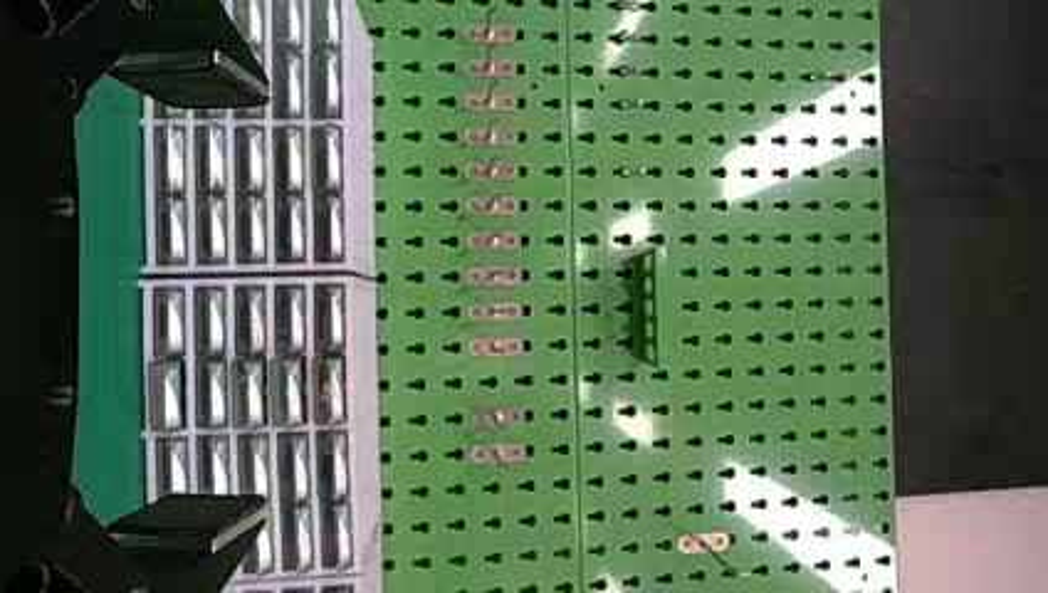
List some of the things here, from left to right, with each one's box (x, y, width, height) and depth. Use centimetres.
green pegboard: [361, 0, 534, 593]; 77.2 cm
green tool holder: [586, 247, 79, 119]; 76.0 cm

